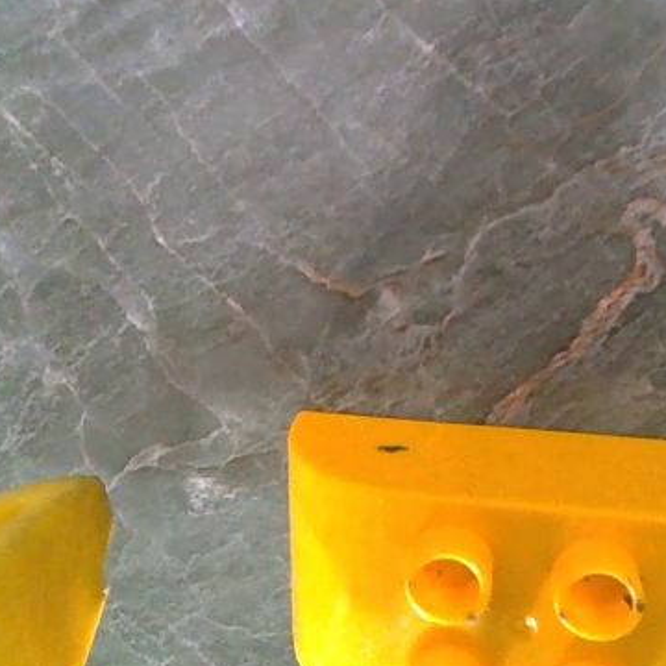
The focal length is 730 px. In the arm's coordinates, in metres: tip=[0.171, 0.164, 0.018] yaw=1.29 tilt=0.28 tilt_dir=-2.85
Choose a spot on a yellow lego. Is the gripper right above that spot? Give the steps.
Yellow lego: at (468, 557)
Spot straight below the gripper: (445, 513)
Gap right in the image ≈ 0.004 m
Gap up in the image ≈ 0.004 m
Image right, in the arm's axes = (cos(yaw), sin(yaw)) = (cos(1.29), sin(1.29)) = (0.277, 0.961)
Image up, in the arm's axes = (-sin(yaw), cos(yaw)) = (-0.961, 0.277)
Move = gap right · image right + gap up · image up = 0.004 · (0.277, 0.961) + 0.004 · (-0.961, 0.277) = (-0.003, 0.005) m
Goal = tip + move = (0.171, 0.164) + (-0.003, 0.005) = (0.168, 0.169) m
Length of the move = √((-0.003)² + 0.005²) = 0.006 m
Lined up (within 0.02 m)? 0.006 < 0.02, so yes
